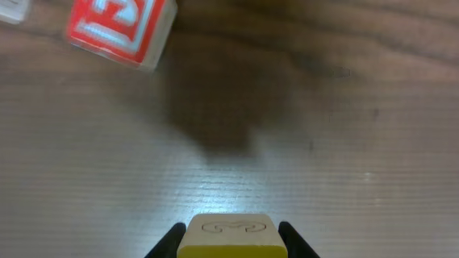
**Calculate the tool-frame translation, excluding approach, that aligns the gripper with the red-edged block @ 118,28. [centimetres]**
It needs 3.8 centimeters left and 6.9 centimeters up.

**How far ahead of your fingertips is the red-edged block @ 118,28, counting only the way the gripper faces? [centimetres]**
3.1 centimeters along the approach axis.

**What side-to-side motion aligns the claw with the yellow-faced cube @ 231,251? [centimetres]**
It comes to 0.2 centimeters right.

